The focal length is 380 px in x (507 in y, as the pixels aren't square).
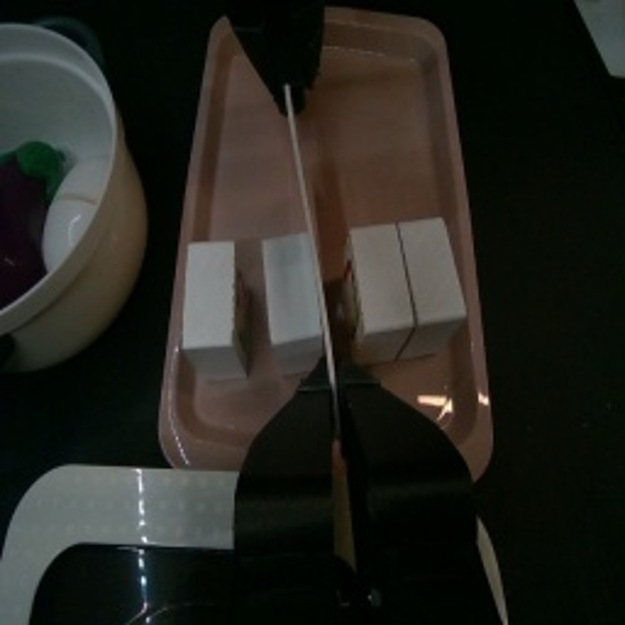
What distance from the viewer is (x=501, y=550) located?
16.5 centimetres

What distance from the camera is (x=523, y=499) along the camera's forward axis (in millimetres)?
171

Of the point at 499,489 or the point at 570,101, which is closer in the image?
the point at 499,489

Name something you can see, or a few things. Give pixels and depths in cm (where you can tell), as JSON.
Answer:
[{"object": "thin blade", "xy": [311, 220]}, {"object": "white bowl", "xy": [74, 233]}, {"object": "pink tray", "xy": [391, 98], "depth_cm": 23.0}, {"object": "sushi roll", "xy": [291, 294]}]

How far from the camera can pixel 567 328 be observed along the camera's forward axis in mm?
196

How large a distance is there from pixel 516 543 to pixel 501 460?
0.087 ft

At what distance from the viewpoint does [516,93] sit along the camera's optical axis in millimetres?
238

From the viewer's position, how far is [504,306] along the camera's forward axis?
19.7 cm

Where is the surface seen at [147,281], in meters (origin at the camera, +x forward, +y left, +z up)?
(0.193, 0.084, 0.013)

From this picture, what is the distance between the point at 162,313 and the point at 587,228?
0.23 meters

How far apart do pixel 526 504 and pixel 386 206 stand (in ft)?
0.42

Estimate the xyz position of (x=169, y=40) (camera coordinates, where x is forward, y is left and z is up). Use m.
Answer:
(0.238, 0.091, 0.130)

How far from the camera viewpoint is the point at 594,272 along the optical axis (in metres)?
0.21

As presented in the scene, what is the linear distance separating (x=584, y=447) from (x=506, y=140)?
5.34 inches

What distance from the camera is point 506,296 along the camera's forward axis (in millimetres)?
199

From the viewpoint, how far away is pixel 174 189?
0.21m
